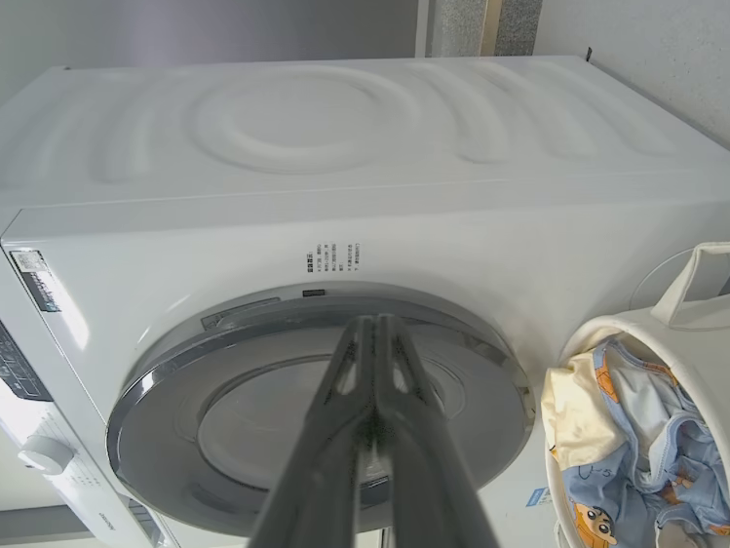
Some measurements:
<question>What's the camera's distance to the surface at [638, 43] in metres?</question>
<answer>0.655</answer>
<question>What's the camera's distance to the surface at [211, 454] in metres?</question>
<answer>0.617</answer>
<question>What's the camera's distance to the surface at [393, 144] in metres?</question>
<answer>0.499</answer>
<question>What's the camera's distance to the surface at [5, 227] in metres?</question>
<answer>0.388</answer>
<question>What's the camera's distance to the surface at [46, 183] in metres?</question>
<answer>0.437</answer>
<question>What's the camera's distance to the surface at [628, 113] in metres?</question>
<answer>0.578</answer>
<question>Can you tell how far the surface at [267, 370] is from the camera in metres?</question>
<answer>0.492</answer>
